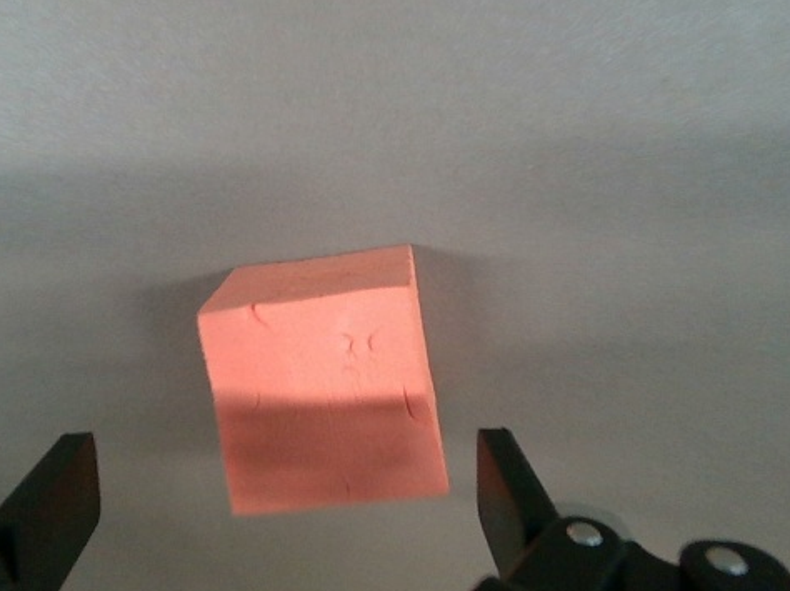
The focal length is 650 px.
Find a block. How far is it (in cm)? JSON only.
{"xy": [314, 345], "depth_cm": 16.6}
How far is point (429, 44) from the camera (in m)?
0.211
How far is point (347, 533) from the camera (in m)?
0.240
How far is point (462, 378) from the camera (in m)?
0.227
